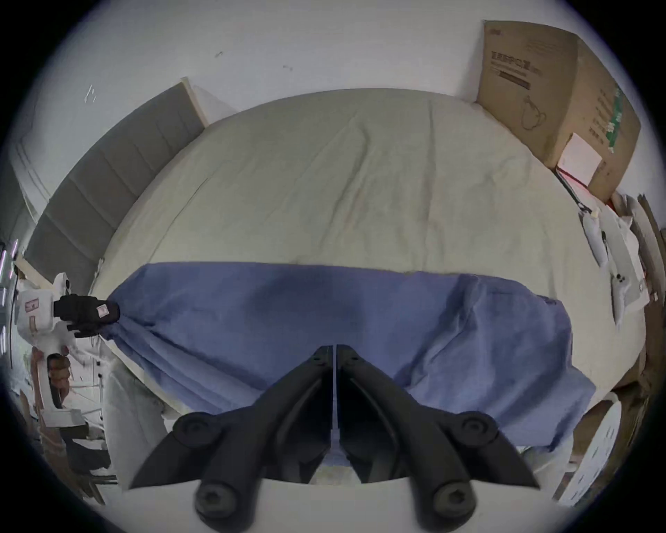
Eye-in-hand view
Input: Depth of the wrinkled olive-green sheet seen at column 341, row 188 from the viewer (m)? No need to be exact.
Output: 0.27
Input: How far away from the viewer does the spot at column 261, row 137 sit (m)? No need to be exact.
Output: 0.45
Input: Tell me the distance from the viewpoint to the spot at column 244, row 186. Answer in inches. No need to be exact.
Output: 13
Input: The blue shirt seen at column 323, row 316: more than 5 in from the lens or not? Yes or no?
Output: Yes
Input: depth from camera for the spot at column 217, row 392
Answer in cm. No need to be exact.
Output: 15
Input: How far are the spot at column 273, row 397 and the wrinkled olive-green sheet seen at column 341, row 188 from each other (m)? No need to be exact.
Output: 0.27
